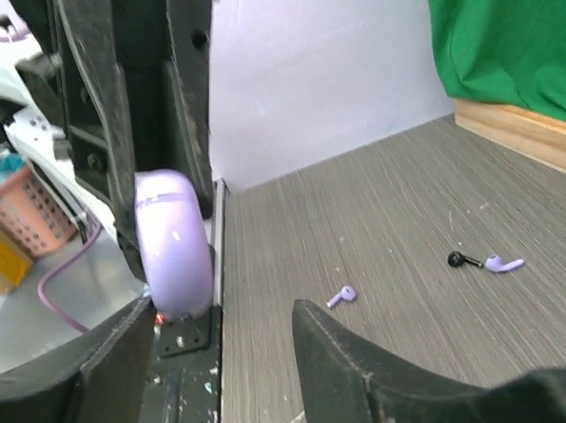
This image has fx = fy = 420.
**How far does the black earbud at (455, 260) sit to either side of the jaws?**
Right 24.0 cm

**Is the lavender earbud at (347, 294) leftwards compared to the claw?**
No

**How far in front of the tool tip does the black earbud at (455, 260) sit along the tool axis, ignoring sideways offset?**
19.1 cm

